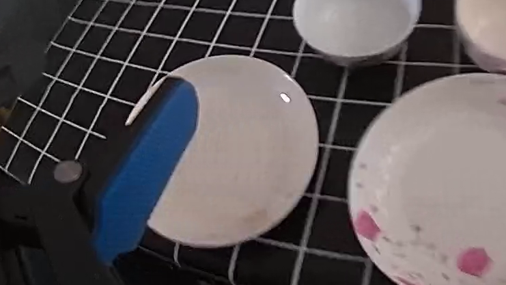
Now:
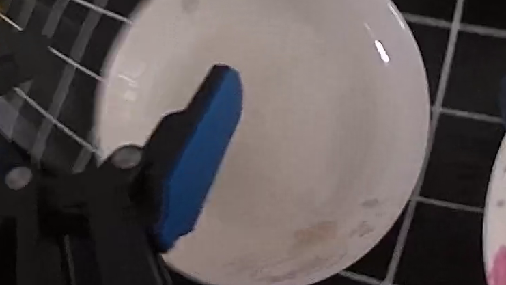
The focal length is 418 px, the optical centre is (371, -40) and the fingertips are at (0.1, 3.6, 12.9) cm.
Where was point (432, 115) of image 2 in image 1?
[323, 148]
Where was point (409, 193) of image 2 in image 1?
[305, 189]
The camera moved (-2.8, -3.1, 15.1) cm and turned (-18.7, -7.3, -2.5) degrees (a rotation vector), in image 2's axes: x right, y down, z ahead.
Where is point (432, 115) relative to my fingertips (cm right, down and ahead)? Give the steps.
Same point in image 1: (323, 148)
Lens distortion: too large to triangulate
Depth by eye ≈ 19.0 cm
Right of the camera ≈ 2.9 cm
Down from the camera ≈ 7.4 cm
From the fingertips = (right, down, depth) - fingertips = (2.9, 7.4, 19.0) - (0.1, 3.6, 12.9) = (2.8, 3.8, 6.1) cm
Between the fingers? no
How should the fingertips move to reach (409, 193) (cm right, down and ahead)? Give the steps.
Same point in image 1: (305, 189)
Lens distortion: noticeable, but triangulation still works here
With the camera's turn undone = (305, 189) rotated by (18.7, 7.3, 2.5) degrees = (357, 31)
Disparity in y = 31 - 193 = -162 px
Pixels from centre = 31 - (-40) = 71 px
Depth = (focal length × move down - pixels from centre × move ahead) / disparity = (418 × (-3.1) - 71 × 15.1) / (-162) = (-1295.8 - 1072.1) / (-162) = -2367.9 / (-162) = 14.6 cm
Right of the camera ≈ 1.5 cm
Down from the camera ≈ 9.2 cm
From the fingertips = (right, down, depth) - fingertips = (1.5, 9.2, 14.6) - (0.1, 3.6, 12.9) = (1.4, 5.6, 1.7) cm
Between the fingers? no
